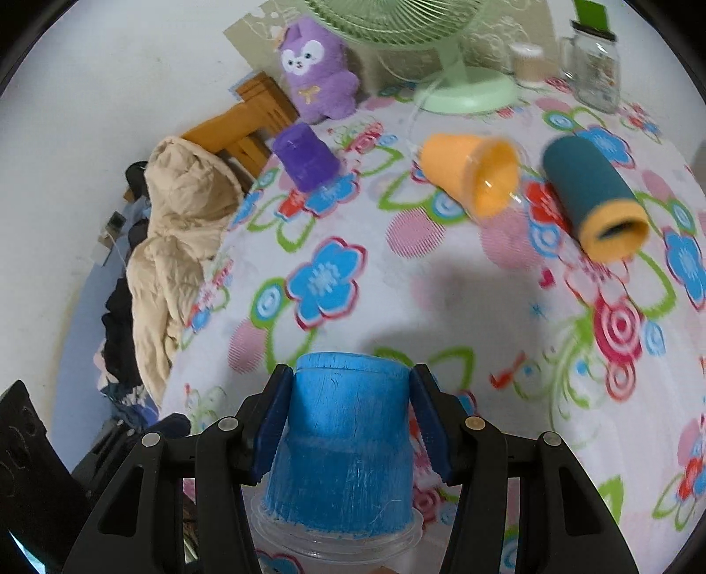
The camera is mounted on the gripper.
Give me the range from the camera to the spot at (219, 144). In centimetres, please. Around 57.7 centimetres.
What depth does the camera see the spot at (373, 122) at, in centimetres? Around 35.7 centimetres.
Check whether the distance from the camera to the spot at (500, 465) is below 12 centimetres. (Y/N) Y.
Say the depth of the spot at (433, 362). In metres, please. Around 0.181 metres.
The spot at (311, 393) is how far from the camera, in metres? Around 0.099 metres.
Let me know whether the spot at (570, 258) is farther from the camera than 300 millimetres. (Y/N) N.
